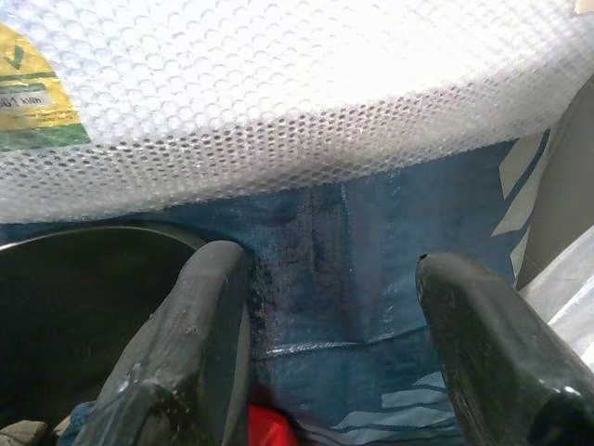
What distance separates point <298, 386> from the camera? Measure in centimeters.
50.1 cm
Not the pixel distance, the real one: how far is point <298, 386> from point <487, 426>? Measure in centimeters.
46.9 cm
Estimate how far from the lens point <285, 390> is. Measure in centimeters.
50.6 cm
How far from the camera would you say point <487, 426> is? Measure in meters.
0.069 m
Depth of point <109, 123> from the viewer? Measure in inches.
9.6 in
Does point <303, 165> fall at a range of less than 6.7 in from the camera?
No
